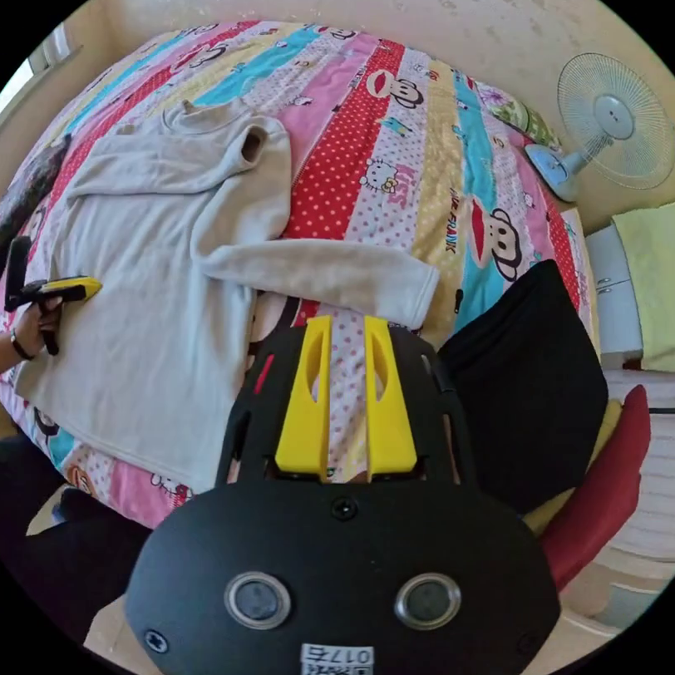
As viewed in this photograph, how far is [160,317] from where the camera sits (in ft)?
0.743

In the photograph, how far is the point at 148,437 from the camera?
20.3cm

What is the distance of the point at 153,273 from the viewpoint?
8.94 inches

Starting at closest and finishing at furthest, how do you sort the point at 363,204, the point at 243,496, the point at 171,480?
the point at 243,496
the point at 171,480
the point at 363,204

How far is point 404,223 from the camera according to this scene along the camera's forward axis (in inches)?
11.40

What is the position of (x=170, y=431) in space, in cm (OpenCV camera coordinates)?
(-18.8, 10.6, 21.2)

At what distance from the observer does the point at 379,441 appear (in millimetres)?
66

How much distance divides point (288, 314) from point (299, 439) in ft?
0.662

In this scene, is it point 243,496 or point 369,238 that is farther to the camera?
point 369,238

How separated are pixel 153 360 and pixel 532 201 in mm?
774

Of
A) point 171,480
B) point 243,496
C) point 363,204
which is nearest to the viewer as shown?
point 243,496

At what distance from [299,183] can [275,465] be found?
1.070ft

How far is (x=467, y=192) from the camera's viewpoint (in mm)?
339

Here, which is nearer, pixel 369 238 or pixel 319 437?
pixel 319 437

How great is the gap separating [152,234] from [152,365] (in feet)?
0.546

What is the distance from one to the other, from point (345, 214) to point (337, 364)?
191 millimetres

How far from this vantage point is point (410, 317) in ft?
0.878

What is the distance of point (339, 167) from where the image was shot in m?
0.284

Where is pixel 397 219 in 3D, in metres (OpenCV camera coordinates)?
(0.083, -0.162, 0.289)

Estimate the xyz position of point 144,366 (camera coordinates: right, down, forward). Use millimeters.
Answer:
(-224, 35, 215)

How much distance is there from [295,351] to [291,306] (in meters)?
0.170

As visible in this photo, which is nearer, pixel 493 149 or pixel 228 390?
pixel 228 390

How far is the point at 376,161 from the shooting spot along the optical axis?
29.8cm
